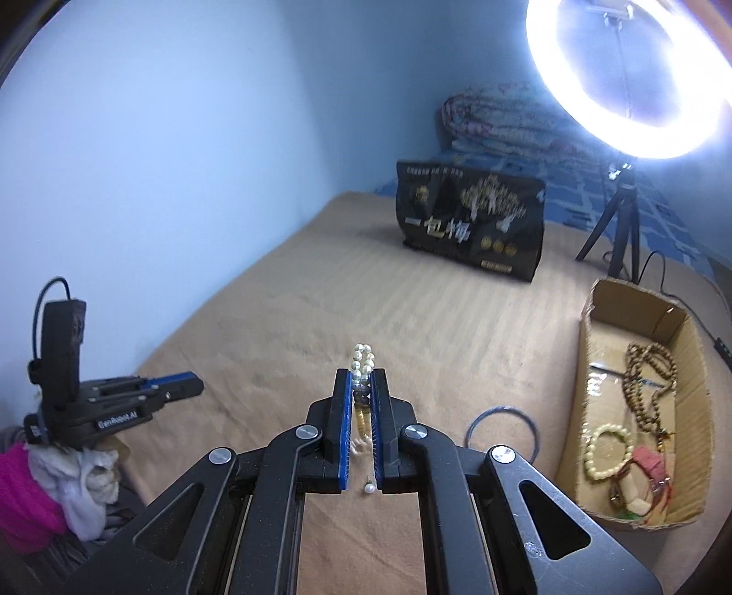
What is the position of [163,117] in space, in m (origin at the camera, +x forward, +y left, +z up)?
(0.296, 0.322, 0.306)

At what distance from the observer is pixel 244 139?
1.441 feet

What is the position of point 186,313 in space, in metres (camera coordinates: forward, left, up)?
(0.456, 0.325, -0.016)

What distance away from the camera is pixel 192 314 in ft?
1.52

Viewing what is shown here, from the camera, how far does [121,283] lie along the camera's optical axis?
0.34 meters

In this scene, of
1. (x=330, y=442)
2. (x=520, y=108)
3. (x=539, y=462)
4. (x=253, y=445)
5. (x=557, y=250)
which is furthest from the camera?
(x=520, y=108)

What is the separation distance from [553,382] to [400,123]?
0.88 meters

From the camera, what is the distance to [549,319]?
0.29 metres

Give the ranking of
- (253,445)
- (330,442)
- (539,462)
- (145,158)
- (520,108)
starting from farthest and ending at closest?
(520,108) > (145,158) > (253,445) > (539,462) > (330,442)

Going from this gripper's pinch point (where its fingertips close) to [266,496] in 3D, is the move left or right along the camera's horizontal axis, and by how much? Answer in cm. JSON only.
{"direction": "left", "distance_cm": 2.2}

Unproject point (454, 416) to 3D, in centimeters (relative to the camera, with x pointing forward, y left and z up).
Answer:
(24.0, -8.8, -10.5)

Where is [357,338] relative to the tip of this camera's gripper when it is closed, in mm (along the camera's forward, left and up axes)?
(214, 4, -4)

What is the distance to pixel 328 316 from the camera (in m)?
0.38

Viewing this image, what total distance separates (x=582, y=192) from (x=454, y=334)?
2.302ft

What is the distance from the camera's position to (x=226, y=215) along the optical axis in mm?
471

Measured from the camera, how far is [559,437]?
0.625 ft

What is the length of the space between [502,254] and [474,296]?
2.98 inches

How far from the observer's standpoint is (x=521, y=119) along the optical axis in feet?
2.45

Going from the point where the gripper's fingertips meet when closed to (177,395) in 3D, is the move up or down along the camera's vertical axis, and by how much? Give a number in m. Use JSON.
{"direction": "down", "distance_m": 0.041}

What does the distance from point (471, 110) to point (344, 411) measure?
45.53 inches

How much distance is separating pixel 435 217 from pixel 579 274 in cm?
25.1

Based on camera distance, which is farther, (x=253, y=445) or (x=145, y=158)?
(x=145, y=158)

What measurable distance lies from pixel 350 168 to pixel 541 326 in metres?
0.61

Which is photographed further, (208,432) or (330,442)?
(208,432)

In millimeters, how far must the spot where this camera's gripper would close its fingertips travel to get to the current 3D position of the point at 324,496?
159

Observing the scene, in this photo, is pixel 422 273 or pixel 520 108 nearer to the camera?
pixel 422 273

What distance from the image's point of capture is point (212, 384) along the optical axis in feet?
1.09
